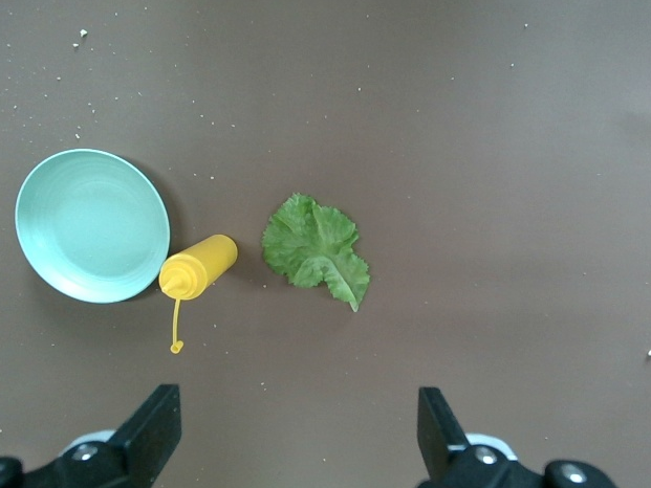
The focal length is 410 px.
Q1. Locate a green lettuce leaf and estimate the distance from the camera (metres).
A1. (316, 250), 0.530 metres

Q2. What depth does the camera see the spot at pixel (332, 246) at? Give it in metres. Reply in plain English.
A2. The depth is 0.528 metres.

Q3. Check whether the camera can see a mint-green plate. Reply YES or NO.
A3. YES

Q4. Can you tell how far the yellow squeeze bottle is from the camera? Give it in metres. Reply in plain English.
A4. 0.405 metres, roughly.

